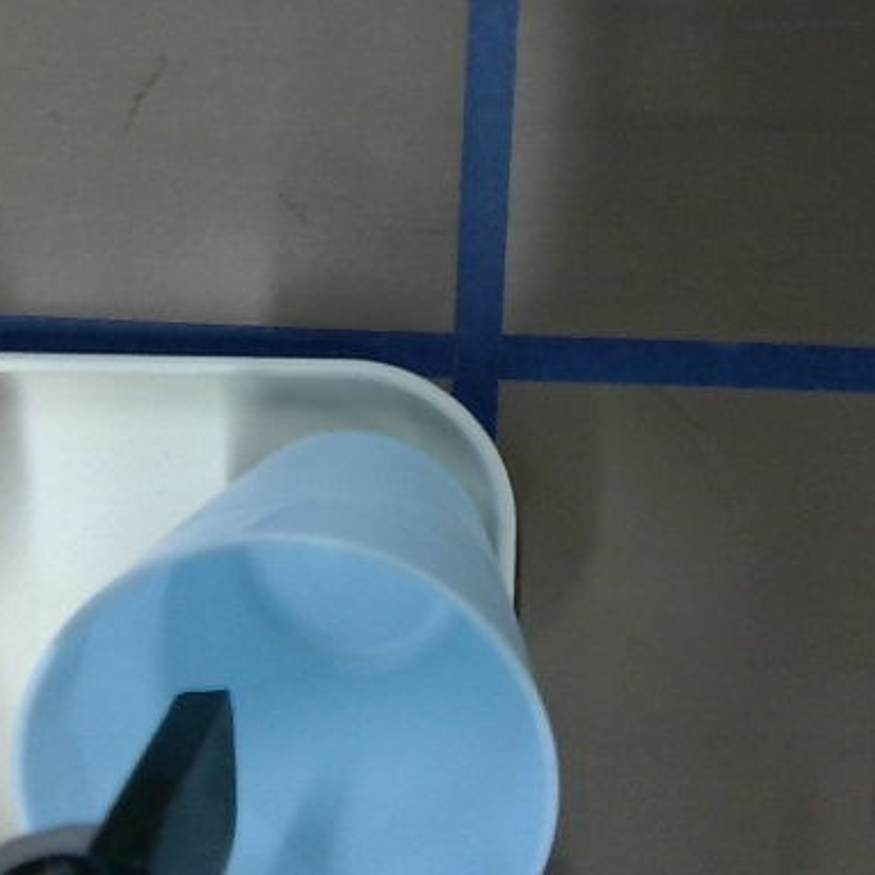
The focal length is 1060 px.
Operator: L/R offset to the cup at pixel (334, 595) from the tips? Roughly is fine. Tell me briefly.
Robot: 2 inches to the left.
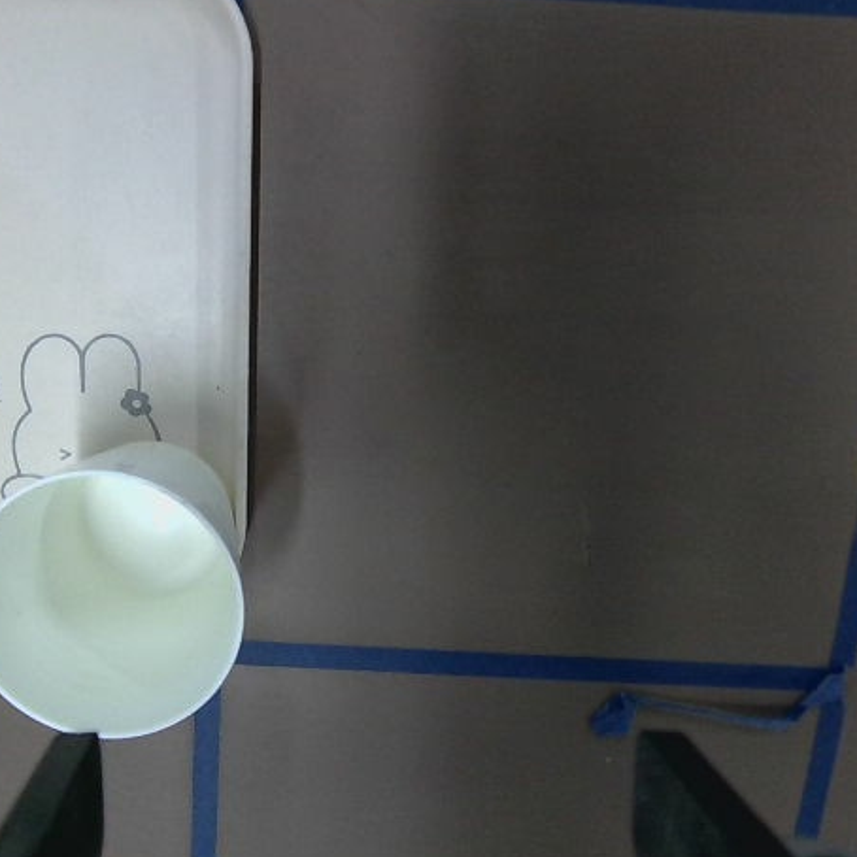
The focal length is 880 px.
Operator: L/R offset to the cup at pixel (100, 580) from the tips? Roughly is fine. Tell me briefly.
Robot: 4 inches to the left.
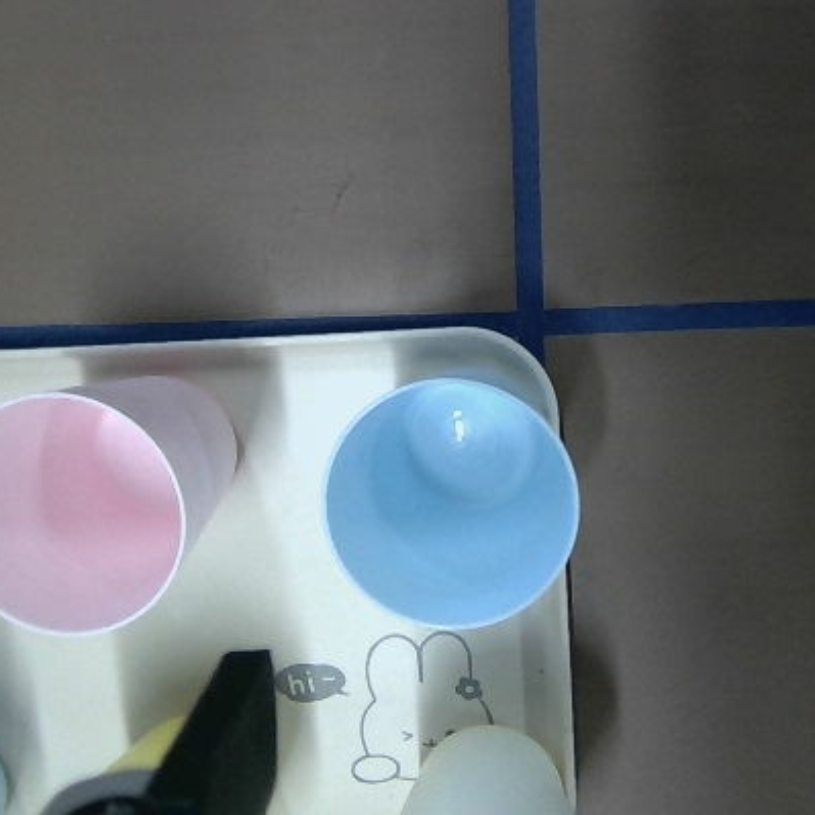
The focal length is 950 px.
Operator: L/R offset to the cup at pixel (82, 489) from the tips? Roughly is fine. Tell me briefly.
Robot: 7 inches to the left.
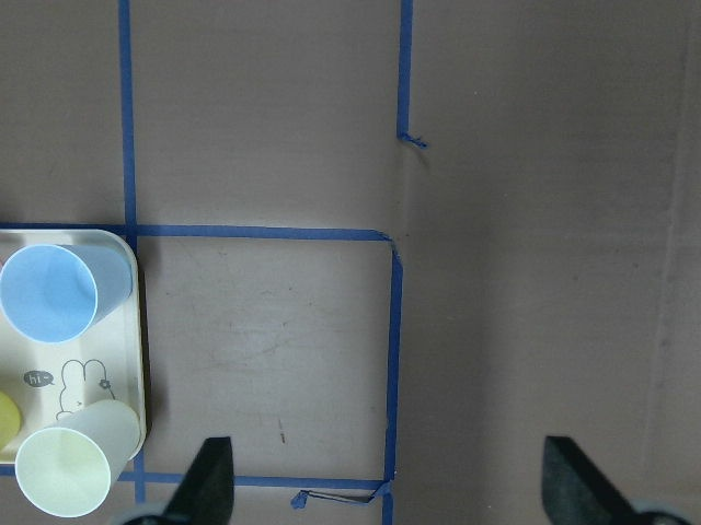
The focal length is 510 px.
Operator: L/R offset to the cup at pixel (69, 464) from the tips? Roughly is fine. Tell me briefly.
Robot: 11 inches to the left.
